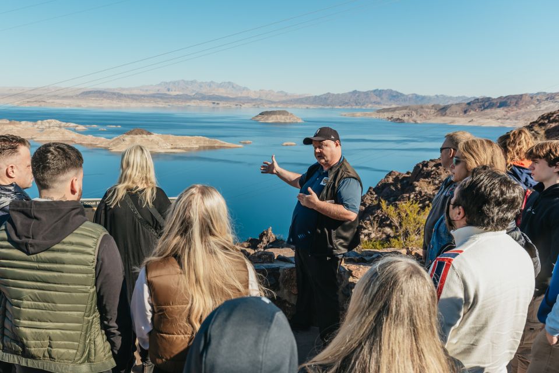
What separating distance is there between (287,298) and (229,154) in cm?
5614

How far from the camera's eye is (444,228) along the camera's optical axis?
7.78 feet

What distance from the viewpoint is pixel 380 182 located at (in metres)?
22.5

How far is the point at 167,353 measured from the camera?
5.41 ft

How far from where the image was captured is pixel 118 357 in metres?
1.86

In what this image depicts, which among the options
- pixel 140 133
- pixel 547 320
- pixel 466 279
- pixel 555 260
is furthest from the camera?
pixel 140 133

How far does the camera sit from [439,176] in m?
17.7

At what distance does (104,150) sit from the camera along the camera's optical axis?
190 feet

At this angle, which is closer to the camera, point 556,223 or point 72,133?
point 556,223

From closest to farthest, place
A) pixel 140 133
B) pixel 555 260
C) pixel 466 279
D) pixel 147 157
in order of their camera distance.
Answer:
1. pixel 466 279
2. pixel 555 260
3. pixel 147 157
4. pixel 140 133

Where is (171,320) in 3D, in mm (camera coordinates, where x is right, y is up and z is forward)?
(-440, -545, 1607)

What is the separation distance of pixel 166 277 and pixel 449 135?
2524 millimetres

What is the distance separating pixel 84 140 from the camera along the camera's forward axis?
6134 centimetres

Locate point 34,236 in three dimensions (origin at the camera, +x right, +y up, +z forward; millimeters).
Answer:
(-1012, -208, 1635)

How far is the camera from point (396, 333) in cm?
113

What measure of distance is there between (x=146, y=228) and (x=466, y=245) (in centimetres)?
200

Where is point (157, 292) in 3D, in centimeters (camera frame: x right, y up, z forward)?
(-49, -42, 158)

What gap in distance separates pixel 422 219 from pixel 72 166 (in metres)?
11.2

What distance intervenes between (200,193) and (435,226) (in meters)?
1.55

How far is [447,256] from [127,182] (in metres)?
2.08

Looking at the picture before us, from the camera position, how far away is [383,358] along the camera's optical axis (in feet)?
3.66

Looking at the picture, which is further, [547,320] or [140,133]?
[140,133]

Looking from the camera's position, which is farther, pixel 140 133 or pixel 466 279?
pixel 140 133
